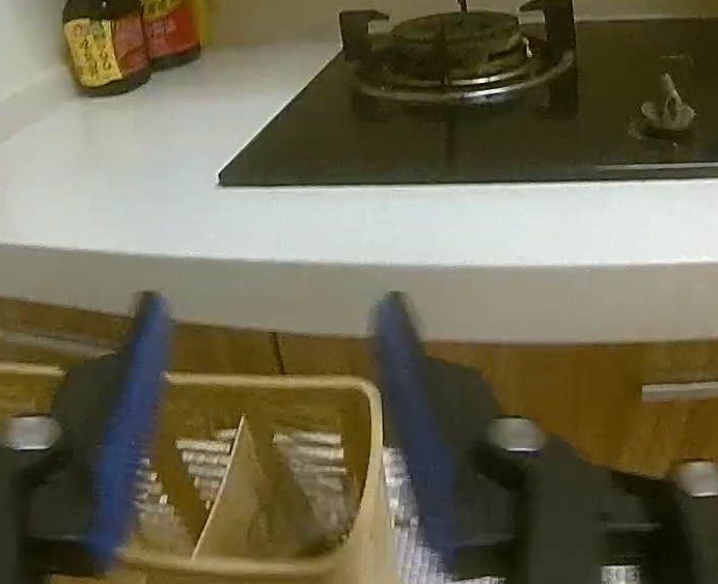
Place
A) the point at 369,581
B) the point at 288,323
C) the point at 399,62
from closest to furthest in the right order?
1. the point at 369,581
2. the point at 288,323
3. the point at 399,62

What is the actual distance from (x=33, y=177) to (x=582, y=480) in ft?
1.78

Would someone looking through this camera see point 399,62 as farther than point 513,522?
Yes

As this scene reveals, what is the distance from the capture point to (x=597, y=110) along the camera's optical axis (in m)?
0.45

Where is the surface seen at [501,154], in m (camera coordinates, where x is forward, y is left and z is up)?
(0.410, -0.096, 0.088)

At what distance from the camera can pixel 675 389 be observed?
34.4 centimetres

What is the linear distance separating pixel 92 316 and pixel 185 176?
0.410 ft

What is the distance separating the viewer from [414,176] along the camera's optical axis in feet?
1.31

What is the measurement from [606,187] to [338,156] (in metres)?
0.19

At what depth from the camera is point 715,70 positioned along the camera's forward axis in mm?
487

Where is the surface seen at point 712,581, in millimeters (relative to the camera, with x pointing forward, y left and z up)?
(62, -42, -36)

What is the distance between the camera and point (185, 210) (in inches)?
16.18

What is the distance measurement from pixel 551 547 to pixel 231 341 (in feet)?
1.15

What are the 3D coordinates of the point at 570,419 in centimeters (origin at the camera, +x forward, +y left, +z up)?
(38.0, -13.2, -8.3)

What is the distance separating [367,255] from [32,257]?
0.23 meters

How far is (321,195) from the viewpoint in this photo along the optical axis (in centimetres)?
40.6

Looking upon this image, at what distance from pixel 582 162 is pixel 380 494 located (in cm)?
27.5

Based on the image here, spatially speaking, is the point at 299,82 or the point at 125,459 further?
the point at 299,82

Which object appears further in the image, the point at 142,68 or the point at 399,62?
the point at 142,68

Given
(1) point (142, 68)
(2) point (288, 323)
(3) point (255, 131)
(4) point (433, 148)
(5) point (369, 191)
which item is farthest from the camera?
(1) point (142, 68)

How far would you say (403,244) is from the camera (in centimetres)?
34.3

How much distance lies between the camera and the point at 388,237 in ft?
1.16

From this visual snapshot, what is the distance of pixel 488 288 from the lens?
0.32 metres
